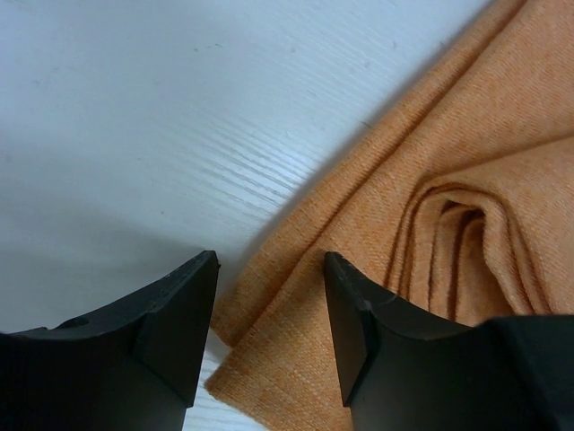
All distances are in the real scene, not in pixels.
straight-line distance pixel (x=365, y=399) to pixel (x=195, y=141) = 4.5 inches
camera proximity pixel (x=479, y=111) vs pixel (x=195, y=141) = Pixel (x=195, y=141)
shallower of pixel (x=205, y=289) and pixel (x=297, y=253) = Pixel (x=205, y=289)
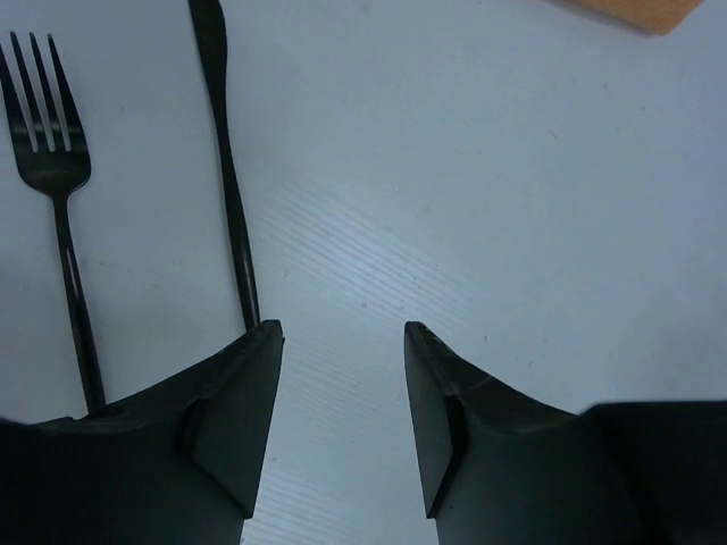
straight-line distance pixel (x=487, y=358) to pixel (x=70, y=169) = 9.4 inches
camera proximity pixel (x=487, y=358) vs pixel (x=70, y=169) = Pixel (x=70, y=169)
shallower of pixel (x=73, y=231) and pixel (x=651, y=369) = Pixel (x=73, y=231)
